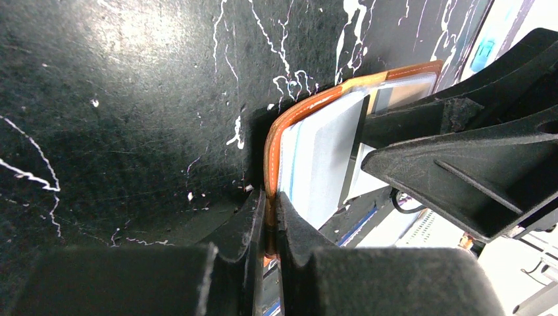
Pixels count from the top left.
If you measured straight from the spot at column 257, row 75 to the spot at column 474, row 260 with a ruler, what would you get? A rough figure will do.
9 cm
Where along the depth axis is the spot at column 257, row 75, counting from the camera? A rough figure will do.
11 cm
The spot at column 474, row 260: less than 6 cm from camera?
yep
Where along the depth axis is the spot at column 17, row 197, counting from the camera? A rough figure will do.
7 cm
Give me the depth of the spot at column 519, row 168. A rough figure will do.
14 cm
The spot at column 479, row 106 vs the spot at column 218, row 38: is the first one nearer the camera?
nope
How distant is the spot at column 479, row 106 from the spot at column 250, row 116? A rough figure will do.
14 cm
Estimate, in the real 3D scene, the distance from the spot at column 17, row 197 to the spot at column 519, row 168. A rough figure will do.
20 cm
